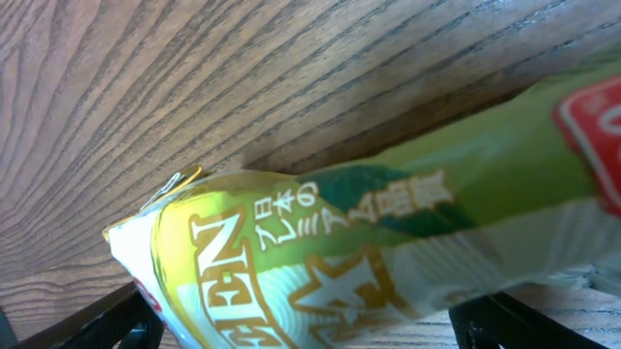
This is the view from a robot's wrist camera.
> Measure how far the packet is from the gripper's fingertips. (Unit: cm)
3.9
